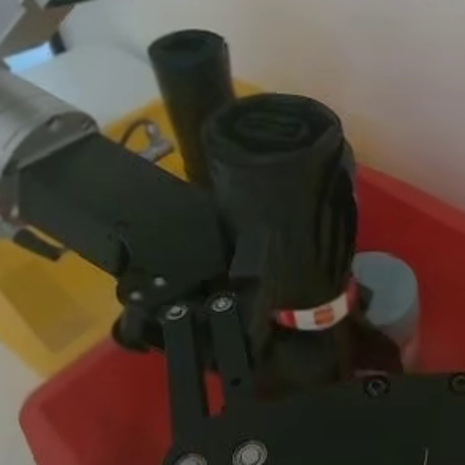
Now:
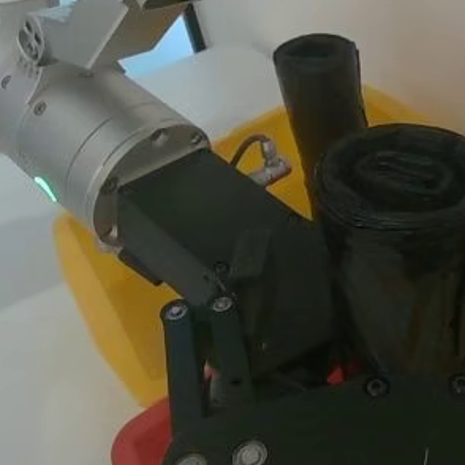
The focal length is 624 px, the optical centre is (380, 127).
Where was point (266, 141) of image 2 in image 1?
[150, 124]
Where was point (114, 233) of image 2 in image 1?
[15, 212]
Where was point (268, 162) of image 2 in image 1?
[153, 142]
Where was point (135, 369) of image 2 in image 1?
[33, 346]
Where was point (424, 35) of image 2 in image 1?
[286, 28]
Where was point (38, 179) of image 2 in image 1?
out of view
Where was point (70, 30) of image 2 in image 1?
out of view
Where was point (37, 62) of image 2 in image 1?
out of view
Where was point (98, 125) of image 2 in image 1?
out of view
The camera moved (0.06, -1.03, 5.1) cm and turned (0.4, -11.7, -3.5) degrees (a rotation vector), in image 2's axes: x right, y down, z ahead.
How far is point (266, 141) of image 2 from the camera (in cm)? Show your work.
Same point in image 1: (150, 124)
Lens distortion: small
With the camera's turn undone = (150, 124) rotated by (-0.4, 11.7, 3.5) degrees = (287, 119)
Shift in y = 119 - 141 = -22 px
Pixels from centre = 119 - 127 = -8 px
Depth = (focal length * move down - pixels from centre * move ahead) / shift = (624 * (-1.03) - (-8) * 5.1) / (-22) = (-642.72 - (-40.8)) / (-22) = -601.92 / (-22) = 27.4 cm
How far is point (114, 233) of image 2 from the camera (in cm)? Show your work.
Same point in image 1: (15, 212)
Lens distortion: too large to triangulate
Estimated depth: about 23.8 cm
